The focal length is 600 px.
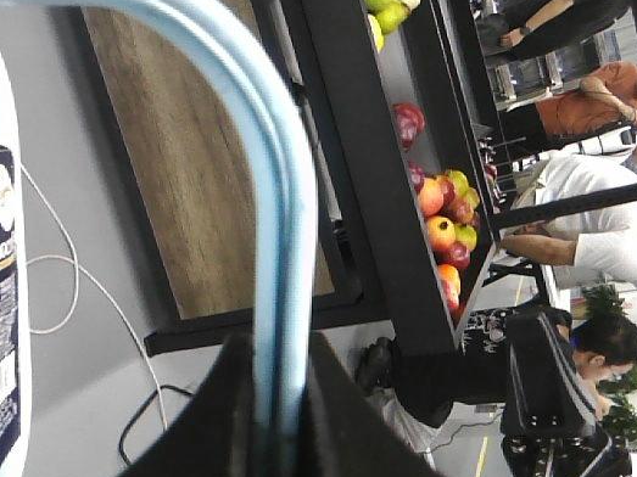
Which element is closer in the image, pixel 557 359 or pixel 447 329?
pixel 557 359

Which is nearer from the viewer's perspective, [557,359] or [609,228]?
[557,359]

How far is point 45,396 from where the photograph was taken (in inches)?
46.14

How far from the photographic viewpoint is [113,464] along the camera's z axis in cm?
130.5

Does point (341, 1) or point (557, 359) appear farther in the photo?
point (341, 1)

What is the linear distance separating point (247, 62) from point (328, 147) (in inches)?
41.04

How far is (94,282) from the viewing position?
1321 millimetres

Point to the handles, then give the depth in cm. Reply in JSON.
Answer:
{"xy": [289, 201], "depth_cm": 9.3}

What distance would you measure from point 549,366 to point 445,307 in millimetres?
720

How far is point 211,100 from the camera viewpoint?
1.246 meters

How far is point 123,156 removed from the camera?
4.642 ft

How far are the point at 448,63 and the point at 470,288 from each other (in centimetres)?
68.4

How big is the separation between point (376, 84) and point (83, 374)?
0.849 m

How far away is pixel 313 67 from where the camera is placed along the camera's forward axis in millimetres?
1089

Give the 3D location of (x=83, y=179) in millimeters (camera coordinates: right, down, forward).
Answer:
(-540, -136, 1346)

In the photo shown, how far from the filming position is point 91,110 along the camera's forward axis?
55.52 inches

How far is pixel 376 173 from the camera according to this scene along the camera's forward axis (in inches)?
42.85

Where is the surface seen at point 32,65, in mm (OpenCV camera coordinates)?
(-639, -388, 1298)
